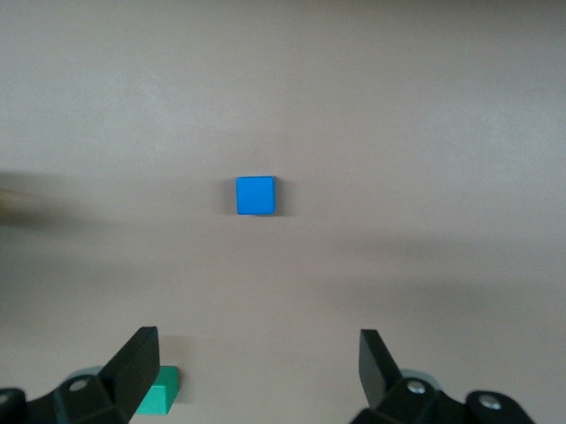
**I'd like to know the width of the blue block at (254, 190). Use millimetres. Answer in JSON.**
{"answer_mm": 52}

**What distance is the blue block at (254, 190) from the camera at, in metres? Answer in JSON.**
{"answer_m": 0.455}

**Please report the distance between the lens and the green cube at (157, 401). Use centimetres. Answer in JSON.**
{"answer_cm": 50.4}

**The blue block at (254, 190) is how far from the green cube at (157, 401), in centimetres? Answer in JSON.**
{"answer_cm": 34.8}

